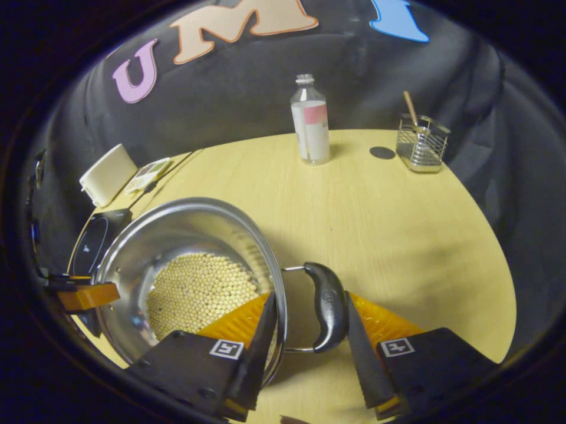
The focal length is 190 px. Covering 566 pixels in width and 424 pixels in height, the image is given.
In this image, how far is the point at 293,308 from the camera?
0.179 m

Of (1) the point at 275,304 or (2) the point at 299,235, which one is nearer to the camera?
(1) the point at 275,304

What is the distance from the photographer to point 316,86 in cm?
35.3

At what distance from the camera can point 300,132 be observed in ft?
1.001

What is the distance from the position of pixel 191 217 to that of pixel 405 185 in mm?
323

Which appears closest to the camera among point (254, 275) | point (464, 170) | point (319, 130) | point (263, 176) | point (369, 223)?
point (254, 275)

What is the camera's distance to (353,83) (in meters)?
0.326

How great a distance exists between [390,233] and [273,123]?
42.7cm

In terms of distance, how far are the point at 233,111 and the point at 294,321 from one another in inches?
21.18

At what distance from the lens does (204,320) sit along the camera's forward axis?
0.176 meters

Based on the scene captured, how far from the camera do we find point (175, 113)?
43.9 centimetres

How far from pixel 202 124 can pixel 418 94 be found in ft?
1.985

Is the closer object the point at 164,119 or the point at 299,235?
the point at 299,235

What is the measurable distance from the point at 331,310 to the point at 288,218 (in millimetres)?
180

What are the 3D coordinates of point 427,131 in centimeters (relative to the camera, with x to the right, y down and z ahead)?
(23.0, -15.5, 21.4)

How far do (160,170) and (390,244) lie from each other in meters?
0.621

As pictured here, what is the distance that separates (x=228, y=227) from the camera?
0.192m

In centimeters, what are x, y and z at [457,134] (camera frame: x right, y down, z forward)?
(49.8, -27.2, 32.8)

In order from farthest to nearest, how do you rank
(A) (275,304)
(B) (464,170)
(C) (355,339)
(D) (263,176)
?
(B) (464,170) > (D) (263,176) > (A) (275,304) > (C) (355,339)

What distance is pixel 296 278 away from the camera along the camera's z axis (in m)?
0.203

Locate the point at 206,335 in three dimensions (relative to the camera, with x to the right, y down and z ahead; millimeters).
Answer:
(-44, 73, 74)

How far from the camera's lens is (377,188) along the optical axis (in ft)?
0.899

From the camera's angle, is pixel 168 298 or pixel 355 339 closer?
pixel 355 339
